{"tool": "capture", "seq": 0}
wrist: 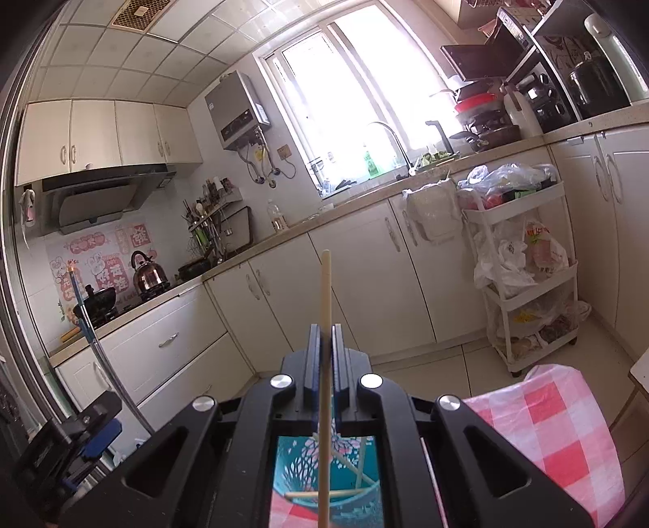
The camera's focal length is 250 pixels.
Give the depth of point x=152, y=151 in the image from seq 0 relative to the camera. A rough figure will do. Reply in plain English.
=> It's about 1.3 meters away.
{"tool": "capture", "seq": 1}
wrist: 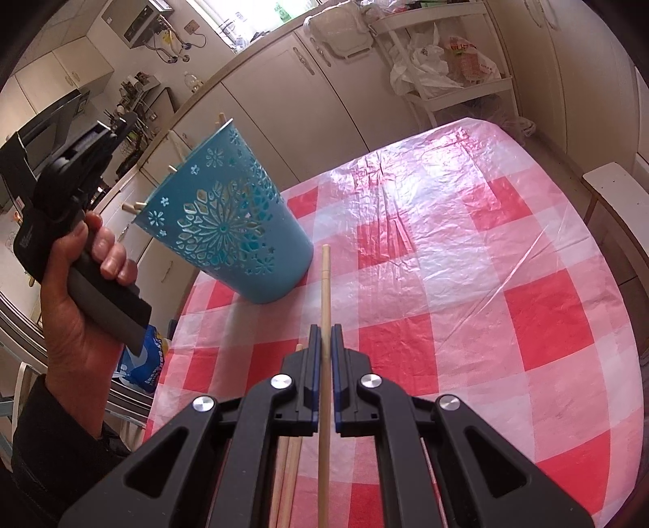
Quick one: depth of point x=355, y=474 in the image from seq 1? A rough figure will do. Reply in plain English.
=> I'd say 0.1 meters.
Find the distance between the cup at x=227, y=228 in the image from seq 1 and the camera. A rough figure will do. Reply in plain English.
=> 0.2 meters from the camera.
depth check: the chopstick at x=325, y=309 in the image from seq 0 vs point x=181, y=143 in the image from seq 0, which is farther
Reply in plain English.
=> That's point x=181, y=143 in the image from seq 0.
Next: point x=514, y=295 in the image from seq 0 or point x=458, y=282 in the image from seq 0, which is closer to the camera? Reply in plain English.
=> Point x=514, y=295 in the image from seq 0, I think.
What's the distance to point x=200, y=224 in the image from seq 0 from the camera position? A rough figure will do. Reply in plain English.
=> It's roughly 1.7 meters from the lens.
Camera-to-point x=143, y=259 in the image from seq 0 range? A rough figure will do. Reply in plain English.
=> It's about 1.3 meters away.
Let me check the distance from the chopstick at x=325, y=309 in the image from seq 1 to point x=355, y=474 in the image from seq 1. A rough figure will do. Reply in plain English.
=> The distance is about 0.1 meters.
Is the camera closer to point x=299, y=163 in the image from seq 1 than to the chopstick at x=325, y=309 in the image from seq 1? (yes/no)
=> no
